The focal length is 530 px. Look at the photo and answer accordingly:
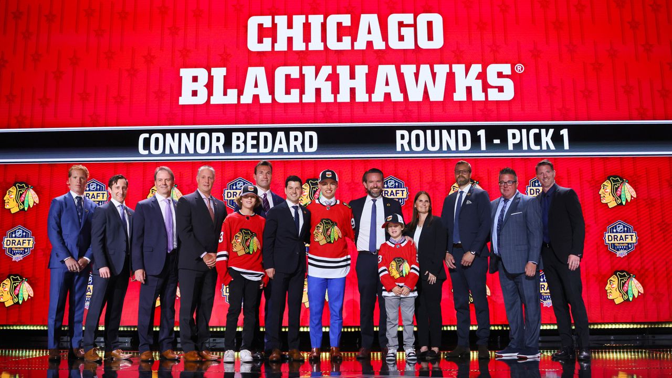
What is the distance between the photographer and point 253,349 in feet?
14.3

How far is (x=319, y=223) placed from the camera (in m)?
4.30

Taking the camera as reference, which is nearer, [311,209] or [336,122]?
[311,209]

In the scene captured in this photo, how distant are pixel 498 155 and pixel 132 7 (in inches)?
176

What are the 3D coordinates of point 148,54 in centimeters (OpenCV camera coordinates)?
(-213, -153, 608)

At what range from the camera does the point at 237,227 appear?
4.18 m

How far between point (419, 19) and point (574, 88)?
1886 mm

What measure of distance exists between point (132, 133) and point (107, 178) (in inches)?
22.1

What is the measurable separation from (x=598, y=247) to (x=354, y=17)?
368 cm

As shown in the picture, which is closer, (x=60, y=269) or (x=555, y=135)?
(x=60, y=269)

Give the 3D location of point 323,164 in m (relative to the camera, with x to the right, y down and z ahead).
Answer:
(-0.13, -0.26, 5.79)

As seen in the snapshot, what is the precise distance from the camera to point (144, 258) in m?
4.32

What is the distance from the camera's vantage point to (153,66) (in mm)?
6066

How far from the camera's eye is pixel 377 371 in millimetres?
3688

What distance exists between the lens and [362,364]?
4059 mm

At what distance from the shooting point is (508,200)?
14.5ft

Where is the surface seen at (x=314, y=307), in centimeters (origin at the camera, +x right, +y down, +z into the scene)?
(-17, 95, 427)

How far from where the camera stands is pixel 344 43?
6.05 metres

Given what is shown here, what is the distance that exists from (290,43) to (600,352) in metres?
4.47

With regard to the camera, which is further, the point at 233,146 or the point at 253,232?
the point at 233,146

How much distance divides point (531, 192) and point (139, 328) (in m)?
4.08
